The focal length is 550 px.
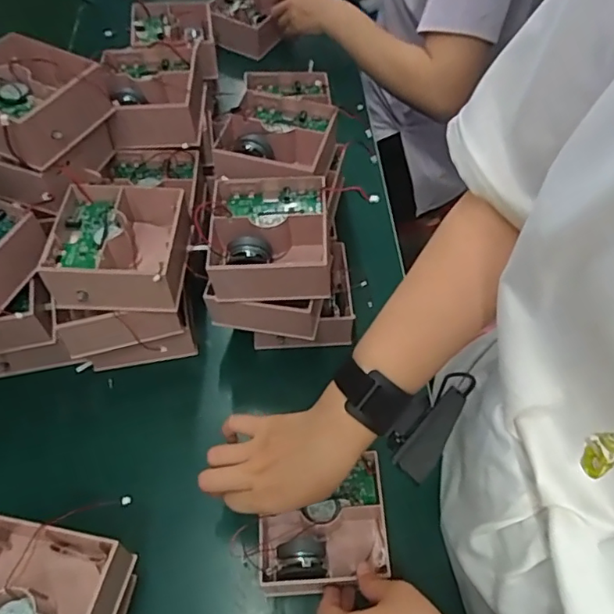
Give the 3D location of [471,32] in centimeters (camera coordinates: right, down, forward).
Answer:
(19.8, -32.8, 66.0)

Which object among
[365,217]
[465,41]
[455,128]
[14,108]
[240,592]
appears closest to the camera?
[455,128]

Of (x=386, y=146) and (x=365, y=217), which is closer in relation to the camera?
(x=365, y=217)

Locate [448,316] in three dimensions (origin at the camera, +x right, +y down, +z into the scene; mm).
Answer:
(96, 7, 364)

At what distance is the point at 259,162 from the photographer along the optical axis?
0.51m

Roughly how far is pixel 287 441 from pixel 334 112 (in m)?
0.33

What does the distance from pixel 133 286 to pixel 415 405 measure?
24.7cm

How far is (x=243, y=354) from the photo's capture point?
0.60 m

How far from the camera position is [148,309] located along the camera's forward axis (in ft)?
1.56

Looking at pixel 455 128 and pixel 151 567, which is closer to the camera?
pixel 455 128

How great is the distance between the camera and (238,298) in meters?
0.48

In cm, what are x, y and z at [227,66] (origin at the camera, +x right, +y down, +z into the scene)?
(-11.8, -36.2, 85.1)

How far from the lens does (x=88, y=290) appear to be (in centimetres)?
45.5

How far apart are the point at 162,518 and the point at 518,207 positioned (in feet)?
1.28

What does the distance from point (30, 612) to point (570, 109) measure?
0.44 meters

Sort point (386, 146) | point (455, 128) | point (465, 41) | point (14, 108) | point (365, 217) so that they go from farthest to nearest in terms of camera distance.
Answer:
point (386, 146) → point (465, 41) → point (365, 217) → point (14, 108) → point (455, 128)

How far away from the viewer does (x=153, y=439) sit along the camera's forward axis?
515mm

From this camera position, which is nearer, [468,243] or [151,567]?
[468,243]

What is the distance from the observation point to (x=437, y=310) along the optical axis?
1.199 ft

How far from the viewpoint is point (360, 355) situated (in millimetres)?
379

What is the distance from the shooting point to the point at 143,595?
17.43 inches

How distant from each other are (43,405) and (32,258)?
485mm

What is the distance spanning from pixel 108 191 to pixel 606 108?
0.41 m
